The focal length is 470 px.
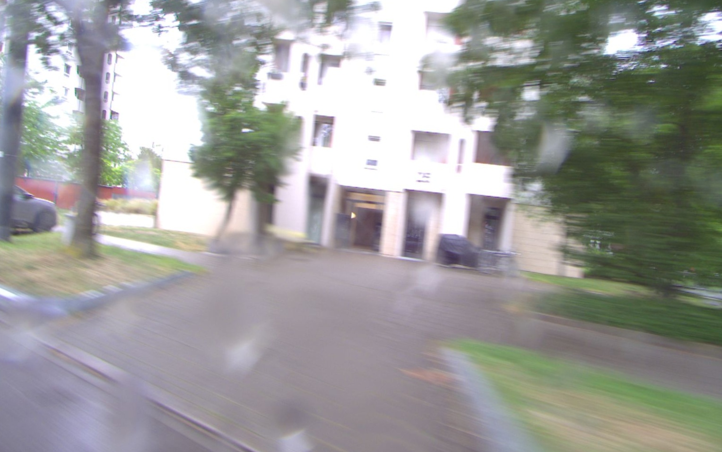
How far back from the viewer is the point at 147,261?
993 cm

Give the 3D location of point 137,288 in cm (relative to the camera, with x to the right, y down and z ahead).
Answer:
(-347, 95, 755)

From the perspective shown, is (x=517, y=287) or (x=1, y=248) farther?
(x=517, y=287)

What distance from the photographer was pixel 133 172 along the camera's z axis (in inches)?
1942

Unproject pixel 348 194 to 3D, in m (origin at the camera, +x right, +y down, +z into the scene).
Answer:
(-0.64, -1.62, 25.44)

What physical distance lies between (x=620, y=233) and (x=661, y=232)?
651mm

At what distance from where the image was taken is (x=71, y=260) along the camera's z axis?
26.8ft

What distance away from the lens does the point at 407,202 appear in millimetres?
22201

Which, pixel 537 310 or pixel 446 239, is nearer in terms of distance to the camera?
pixel 537 310

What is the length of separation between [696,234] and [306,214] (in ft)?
57.5

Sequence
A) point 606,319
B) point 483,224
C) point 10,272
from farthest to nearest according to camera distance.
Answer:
1. point 483,224
2. point 606,319
3. point 10,272

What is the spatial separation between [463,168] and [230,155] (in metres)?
10.3

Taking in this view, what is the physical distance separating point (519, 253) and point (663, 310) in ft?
46.5

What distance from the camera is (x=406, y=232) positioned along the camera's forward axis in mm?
22277

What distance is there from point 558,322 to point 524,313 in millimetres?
655

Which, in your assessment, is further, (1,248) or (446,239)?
(446,239)

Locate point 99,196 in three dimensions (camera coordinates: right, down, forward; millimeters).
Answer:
(-4571, -485, 8598)

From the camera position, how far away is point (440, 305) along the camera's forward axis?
9076mm

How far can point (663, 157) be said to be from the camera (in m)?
8.16

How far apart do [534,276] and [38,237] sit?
1648 cm

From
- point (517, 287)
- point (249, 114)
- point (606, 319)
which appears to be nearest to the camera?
point (606, 319)

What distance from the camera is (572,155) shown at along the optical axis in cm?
837

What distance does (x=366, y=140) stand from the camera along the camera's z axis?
22.5 metres
